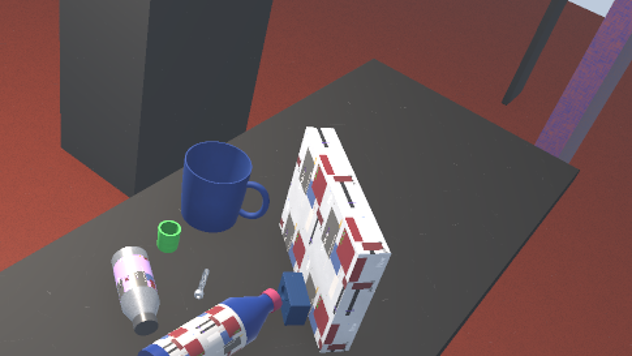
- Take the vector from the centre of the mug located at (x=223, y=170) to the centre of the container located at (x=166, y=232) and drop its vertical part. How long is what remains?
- approximately 10.0cm
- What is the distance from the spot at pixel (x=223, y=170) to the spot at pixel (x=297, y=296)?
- approximately 25.7cm
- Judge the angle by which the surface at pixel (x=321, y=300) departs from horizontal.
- approximately 90 deg
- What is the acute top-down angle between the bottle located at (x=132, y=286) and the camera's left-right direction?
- approximately 69 deg
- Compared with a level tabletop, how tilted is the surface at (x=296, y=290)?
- approximately 0 deg
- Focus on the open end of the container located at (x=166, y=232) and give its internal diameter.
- approximately 2.6cm
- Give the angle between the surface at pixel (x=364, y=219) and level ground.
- approximately 0 deg
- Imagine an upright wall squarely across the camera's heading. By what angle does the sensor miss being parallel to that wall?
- approximately 37 deg
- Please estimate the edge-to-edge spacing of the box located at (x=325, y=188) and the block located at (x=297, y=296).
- approximately 0.7cm
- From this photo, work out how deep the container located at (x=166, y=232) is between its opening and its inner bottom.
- approximately 2.9cm
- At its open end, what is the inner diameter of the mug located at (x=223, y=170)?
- approximately 9.5cm
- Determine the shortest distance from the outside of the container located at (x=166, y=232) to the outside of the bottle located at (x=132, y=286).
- approximately 4.1cm
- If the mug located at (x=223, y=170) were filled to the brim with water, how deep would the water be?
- approximately 9.8cm
